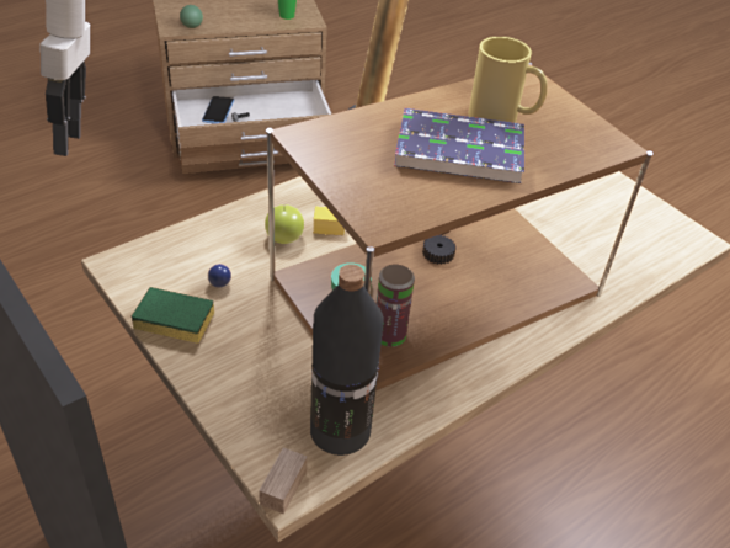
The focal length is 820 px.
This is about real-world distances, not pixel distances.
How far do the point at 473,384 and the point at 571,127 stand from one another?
42.4cm

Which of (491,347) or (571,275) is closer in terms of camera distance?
(491,347)

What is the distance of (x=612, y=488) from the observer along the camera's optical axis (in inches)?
78.31

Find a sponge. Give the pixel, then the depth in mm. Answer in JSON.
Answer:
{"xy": [172, 314], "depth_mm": 1288}

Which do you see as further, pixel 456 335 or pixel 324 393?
pixel 456 335

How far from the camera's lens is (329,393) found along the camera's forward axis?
1064 mm

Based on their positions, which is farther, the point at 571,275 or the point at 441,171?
the point at 571,275

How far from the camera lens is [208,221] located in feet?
4.920

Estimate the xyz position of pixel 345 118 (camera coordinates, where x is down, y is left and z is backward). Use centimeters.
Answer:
(-23.3, 2.9, -122.9)

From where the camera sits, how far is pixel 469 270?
142.2 centimetres

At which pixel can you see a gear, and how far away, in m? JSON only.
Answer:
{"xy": [438, 249], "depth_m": 1.427}

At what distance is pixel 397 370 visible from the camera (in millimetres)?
1249

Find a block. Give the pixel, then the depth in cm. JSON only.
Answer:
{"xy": [283, 480], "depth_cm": 107.9}

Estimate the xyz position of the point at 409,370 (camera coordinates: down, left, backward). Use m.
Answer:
(0.146, -0.068, -1.251)

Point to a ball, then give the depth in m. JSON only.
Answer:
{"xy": [219, 275], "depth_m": 1.350}

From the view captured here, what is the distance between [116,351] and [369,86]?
45.71 inches

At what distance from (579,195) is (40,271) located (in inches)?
62.39

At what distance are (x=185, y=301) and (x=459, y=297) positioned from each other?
449mm

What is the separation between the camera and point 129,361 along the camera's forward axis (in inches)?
86.01

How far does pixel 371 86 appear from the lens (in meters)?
1.422

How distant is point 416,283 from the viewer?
138.9 cm
